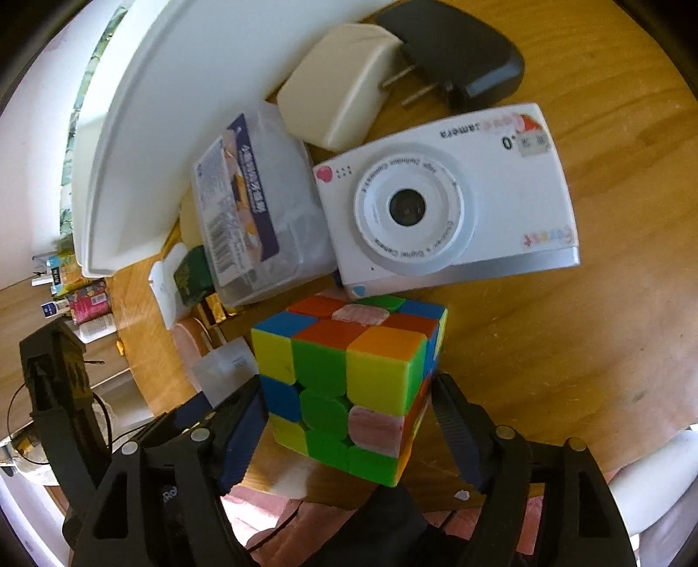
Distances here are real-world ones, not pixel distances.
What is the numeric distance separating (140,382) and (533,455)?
0.620 m

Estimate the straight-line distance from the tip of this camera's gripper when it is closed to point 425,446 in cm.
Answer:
5.6

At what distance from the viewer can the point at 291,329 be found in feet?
0.270

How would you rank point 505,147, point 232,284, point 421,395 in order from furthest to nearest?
point 232,284 → point 421,395 → point 505,147

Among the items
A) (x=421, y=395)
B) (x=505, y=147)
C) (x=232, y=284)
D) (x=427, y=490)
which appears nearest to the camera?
(x=505, y=147)

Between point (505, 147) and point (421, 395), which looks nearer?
point (505, 147)

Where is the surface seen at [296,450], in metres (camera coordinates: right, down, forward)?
(-0.023, 0.057, 0.095)

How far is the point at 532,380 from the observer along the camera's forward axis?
9.7 cm

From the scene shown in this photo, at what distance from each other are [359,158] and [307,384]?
3.05 inches

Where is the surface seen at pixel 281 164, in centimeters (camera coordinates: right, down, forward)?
(-2.7, -5.4, 8.8)

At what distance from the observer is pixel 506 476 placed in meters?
0.052

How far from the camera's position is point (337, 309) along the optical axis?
9.6 cm

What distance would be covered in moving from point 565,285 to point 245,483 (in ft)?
1.271

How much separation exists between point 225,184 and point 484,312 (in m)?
0.121

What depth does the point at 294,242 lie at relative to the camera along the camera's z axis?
90mm

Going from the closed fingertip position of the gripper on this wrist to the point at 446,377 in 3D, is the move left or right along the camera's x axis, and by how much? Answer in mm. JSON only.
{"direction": "right", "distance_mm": 37}

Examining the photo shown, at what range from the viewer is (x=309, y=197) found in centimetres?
9.4

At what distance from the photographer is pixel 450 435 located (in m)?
0.086

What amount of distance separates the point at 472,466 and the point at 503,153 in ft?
0.312

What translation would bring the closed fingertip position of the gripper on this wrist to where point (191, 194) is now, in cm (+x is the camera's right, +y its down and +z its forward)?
(-10.4, -10.9, 0.8)

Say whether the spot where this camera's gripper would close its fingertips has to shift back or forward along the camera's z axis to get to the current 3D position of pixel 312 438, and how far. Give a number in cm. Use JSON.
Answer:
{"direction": "back", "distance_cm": 4.1}

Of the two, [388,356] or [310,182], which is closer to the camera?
[388,356]

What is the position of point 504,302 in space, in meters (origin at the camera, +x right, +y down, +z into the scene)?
(0.060, -0.002, 0.095)

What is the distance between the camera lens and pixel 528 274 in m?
0.087

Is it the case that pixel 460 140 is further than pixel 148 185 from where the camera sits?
No

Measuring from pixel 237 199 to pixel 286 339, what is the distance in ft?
0.205

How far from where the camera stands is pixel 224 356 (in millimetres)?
153
